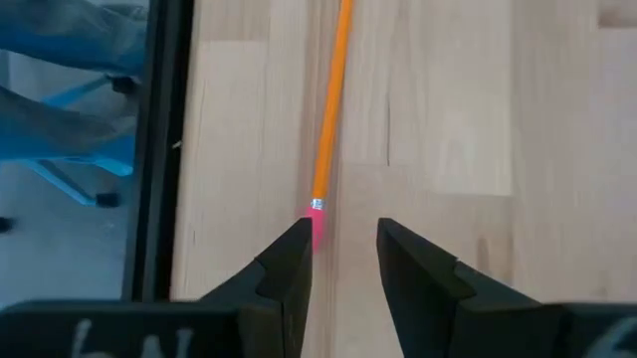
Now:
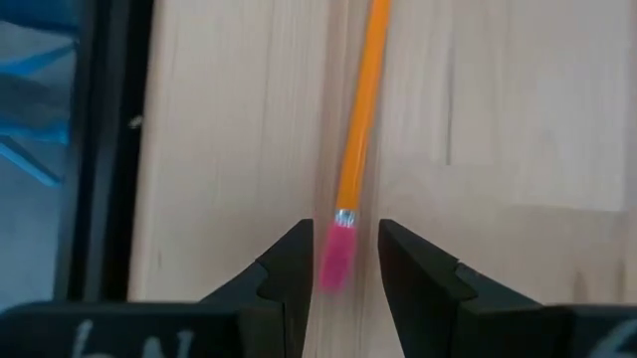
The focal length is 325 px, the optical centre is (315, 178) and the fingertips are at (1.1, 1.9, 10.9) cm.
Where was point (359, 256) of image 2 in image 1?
[328, 232]
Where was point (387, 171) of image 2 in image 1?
[346, 172]
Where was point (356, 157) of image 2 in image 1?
[325, 157]
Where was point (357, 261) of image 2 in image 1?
[327, 235]
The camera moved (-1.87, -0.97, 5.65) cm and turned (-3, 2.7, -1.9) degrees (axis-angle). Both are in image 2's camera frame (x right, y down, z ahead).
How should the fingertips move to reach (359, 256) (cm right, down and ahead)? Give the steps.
In image 1: (328, 232)
Lens distortion: small
With the camera's turn undone = (328, 232) rotated by (3, -2.7, 1.9) degrees = (311, 215)
Disparity in x = 311 − 359 = -48 px
Pixels from centre = 311 − 315 = -4 px
Depth = (focal length × move right − pixels from centre × move ahead) / disparity = (325 × (-1.87) − (-4) × 5.65) / (-48) = (-607.75 − (-22.6)) / (-48) = -585.15 / (-48) = 12.2 cm
Right of the camera = (x − centre x) × depth / focal length = (359 − 315) × 12.2 / 325 = 1.7 cm
Down from the camera = (y − centre y) × depth / focal length = (256 − 178) × 12.2 / 325 = 2.9 cm
From the fingertips = (right, down, depth) − fingertips = (1.7, 2.9, 12.2) − (1.1, 1.9, 10.9) = (0.6, 1.0, 1.3) cm
Is that point where the fingertips would close? maybe
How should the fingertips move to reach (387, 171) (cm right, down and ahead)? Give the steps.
In image 1: (346, 172)
Lens distortion: small
With the camera's turn undone = (346, 172) rotated by (3, -2.7, 1.9) degrees = (331, 156)
Disparity in x = 331 − 387 = -56 px
Pixels from centre = 331 − 315 = 16 px
Depth = (focal length × move right − pixels from centre × move ahead) / disparity = (325 × (-1.87) − 16 × 5.65) / (-56) = (-607.75 − 90.4) / (-56) = -698.15 / (-56) = 12.5 cm
Right of the camera = (x − centre x) × depth / focal length = (387 − 315) × 12.5 / 325 = 2.8 cm
Down from the camera = (y − centre y) × depth / focal length = (171 − 178) × 12.5 / 325 = -0.3 cm
From the fingertips = (right, down, depth) − fingertips = (2.8, -0.3, 12.5) − (1.1, 1.9, 10.9) = (1.7, -2.2, 1.6) cm
Is that point where the fingertips would close? no
